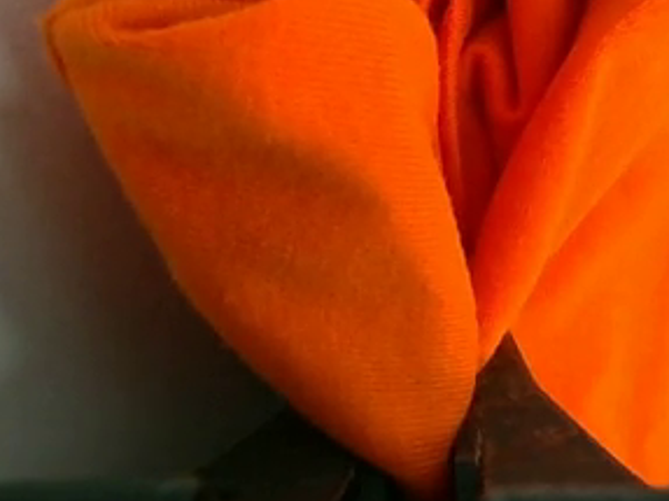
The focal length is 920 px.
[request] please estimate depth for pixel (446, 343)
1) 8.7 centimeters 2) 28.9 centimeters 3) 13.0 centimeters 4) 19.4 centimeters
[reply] 1)
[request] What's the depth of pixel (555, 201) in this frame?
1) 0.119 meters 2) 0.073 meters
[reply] 1)
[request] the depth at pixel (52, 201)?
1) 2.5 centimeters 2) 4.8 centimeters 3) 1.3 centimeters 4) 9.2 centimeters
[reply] 4)
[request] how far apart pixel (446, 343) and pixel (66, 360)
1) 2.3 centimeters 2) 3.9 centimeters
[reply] 2)
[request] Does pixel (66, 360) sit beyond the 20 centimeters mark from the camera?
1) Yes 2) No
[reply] 2)
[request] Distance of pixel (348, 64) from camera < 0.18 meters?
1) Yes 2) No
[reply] 1)
